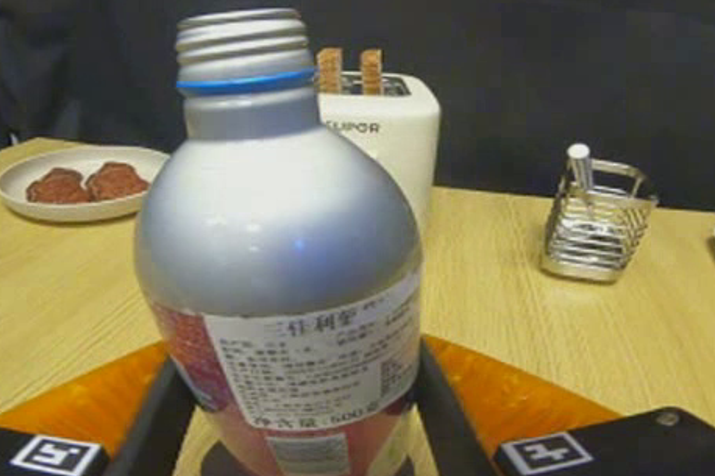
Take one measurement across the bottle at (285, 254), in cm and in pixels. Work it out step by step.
Physical size ≈ 5.8 cm
Edge pixels: (136, 254), (420, 254)
Apparent size = 420 − 136 = 284 px
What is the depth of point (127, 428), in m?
0.093
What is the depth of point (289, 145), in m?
0.098
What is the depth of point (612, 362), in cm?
29.3
